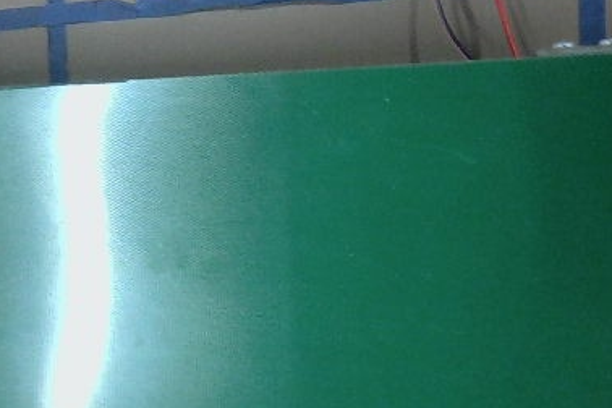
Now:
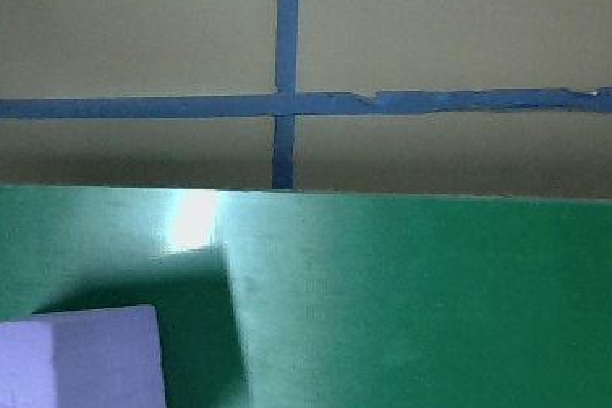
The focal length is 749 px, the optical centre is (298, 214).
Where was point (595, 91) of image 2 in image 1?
out of view
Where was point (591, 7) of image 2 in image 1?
out of view
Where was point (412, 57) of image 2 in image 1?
out of view
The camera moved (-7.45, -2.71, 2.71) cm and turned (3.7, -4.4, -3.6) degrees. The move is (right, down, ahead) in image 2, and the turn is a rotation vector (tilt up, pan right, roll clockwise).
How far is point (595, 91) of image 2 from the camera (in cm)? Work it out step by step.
Same point in image 1: out of view, so can't triangulate
Depth by eye: about 29.6 cm
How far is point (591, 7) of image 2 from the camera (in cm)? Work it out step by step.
Same point in image 1: out of view, so can't triangulate
Depth by eye: about 29.5 cm
